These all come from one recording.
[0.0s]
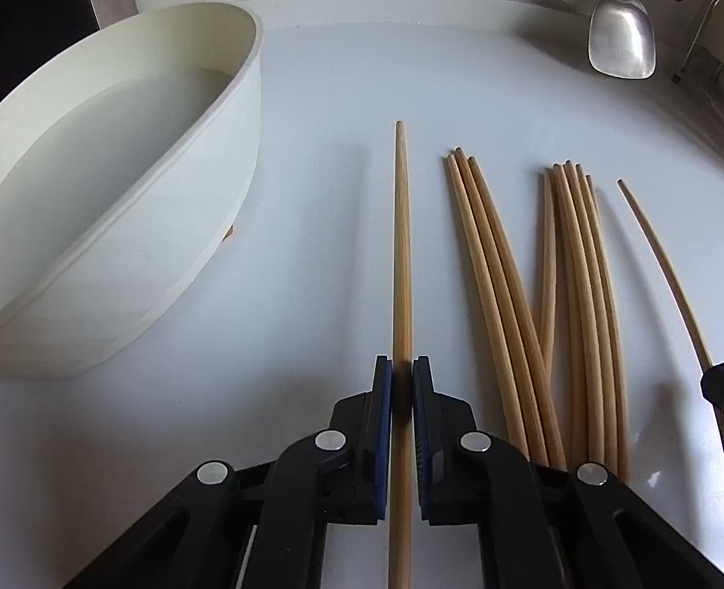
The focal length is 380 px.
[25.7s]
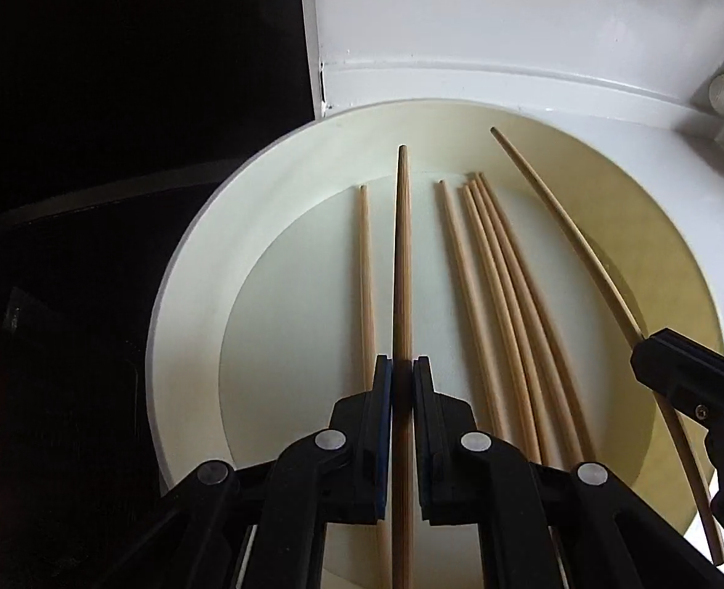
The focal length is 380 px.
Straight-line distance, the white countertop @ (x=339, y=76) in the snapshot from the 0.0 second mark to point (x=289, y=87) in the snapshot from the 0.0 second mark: 4.2 cm.
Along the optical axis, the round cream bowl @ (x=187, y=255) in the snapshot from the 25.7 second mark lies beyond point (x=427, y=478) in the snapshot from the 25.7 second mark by 9.0 cm.
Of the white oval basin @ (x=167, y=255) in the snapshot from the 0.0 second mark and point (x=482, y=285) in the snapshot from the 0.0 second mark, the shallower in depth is the white oval basin @ (x=167, y=255) in the snapshot from the 0.0 second mark.
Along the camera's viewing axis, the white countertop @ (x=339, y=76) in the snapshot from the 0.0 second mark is 27.1 cm out.
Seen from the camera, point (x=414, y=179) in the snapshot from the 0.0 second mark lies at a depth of 21.1 cm.
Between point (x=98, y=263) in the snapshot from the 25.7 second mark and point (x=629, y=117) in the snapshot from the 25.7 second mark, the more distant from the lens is point (x=629, y=117) in the snapshot from the 25.7 second mark.
